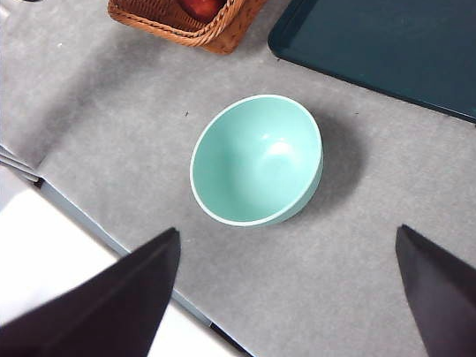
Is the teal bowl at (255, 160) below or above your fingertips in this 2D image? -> above
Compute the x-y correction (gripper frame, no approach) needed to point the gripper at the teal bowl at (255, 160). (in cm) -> 3.2cm to the left, 8.2cm down
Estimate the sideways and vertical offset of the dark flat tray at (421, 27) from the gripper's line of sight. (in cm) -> 13.1cm to the right, 3.6cm up
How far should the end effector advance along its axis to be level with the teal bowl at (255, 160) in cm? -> 24.8cm
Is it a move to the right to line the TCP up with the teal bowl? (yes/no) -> no
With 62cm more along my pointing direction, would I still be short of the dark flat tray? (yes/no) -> no
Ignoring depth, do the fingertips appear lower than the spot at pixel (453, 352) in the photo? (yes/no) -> no
